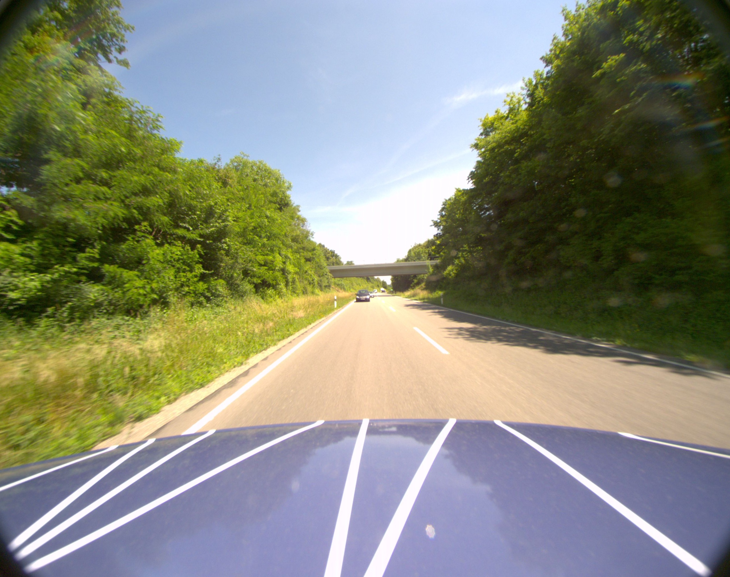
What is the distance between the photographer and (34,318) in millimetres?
5609

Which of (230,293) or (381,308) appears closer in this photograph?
(230,293)

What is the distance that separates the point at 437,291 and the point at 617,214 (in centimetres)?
2702

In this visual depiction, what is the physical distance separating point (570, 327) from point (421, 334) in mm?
5866

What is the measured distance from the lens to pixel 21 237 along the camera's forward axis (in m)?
6.90

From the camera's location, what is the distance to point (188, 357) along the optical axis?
5.85m

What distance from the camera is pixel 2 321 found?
5685mm

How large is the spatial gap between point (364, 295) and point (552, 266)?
63.5 ft

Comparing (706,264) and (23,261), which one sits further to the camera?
(706,264)

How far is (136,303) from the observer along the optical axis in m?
7.54

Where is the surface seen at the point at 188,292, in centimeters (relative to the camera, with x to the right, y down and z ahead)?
(-701, 3, 1009)

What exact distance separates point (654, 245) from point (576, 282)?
4.60 meters

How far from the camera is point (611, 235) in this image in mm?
12064

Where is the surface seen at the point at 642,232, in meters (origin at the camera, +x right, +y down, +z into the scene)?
(10.39, -2.21, 9.65)

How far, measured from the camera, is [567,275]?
14.6m

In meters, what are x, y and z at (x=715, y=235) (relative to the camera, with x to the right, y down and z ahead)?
(10.86, -1.75, 7.98)

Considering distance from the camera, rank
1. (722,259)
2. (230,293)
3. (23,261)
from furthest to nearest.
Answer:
(230,293)
(722,259)
(23,261)

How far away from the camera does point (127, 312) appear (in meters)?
7.28

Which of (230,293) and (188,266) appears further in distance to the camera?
(230,293)

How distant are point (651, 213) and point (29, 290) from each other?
19.9 metres

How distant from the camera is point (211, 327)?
26.9 feet

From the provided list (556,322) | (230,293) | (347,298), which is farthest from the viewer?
(347,298)

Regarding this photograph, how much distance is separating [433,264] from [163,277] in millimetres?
49451
